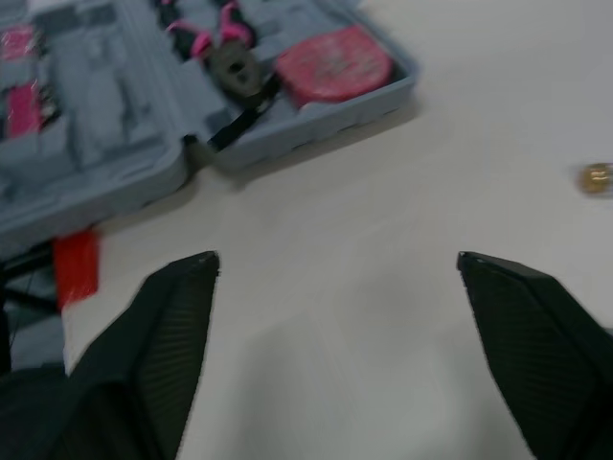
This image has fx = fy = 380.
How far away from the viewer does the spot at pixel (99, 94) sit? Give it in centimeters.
about 20.8 centimeters

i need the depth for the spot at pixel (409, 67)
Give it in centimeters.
about 19.9 centimeters

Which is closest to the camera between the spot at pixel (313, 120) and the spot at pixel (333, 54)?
the spot at pixel (313, 120)

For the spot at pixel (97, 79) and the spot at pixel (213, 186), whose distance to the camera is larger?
the spot at pixel (97, 79)

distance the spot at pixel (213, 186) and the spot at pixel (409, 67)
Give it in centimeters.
about 12.3 centimeters

